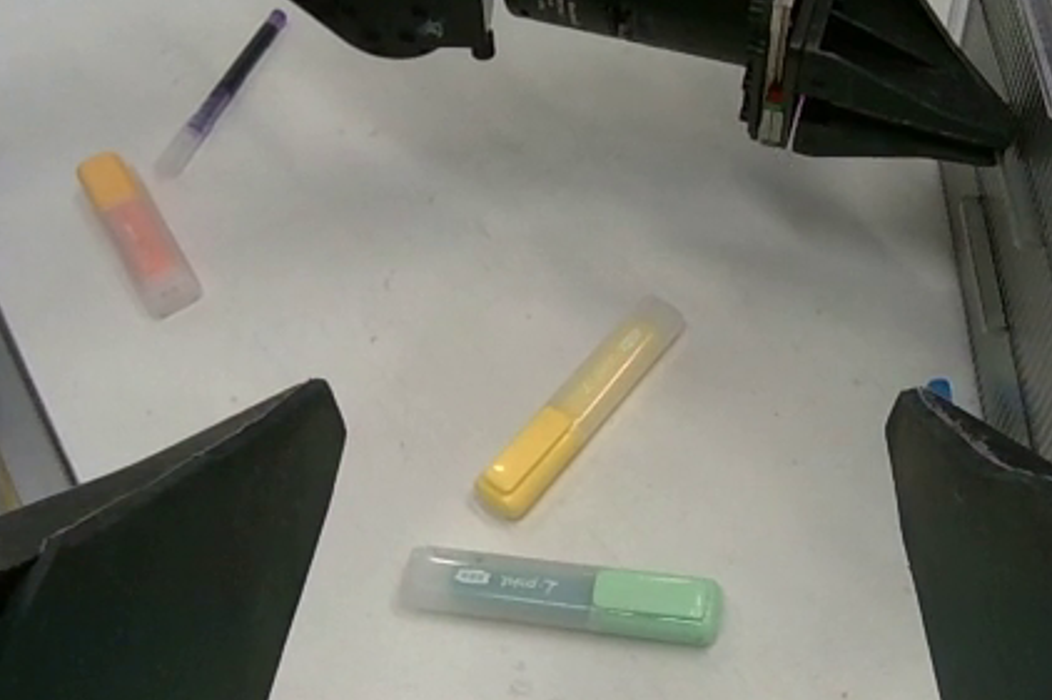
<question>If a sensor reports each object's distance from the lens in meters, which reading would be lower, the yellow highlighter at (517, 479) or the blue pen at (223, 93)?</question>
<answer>the yellow highlighter</answer>
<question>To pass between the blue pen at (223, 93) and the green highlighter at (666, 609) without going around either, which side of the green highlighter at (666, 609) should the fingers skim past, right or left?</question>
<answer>left</answer>
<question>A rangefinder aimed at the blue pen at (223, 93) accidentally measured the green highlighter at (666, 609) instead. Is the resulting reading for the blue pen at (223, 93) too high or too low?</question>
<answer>too low</answer>
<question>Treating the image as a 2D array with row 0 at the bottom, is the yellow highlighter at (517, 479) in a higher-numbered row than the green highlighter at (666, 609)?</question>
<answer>yes</answer>
